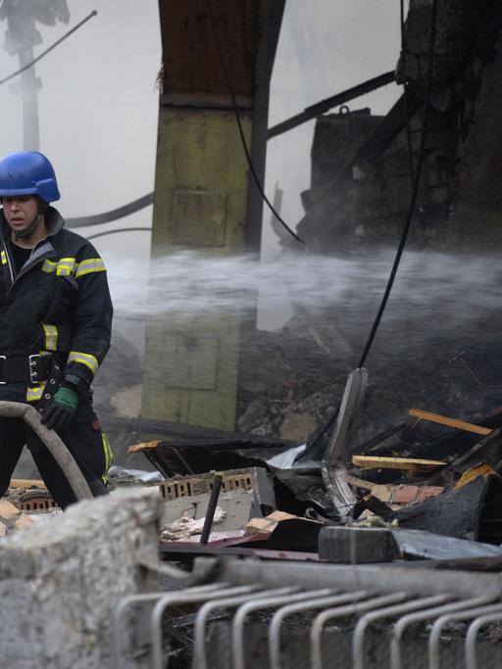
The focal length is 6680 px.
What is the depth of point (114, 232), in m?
30.962
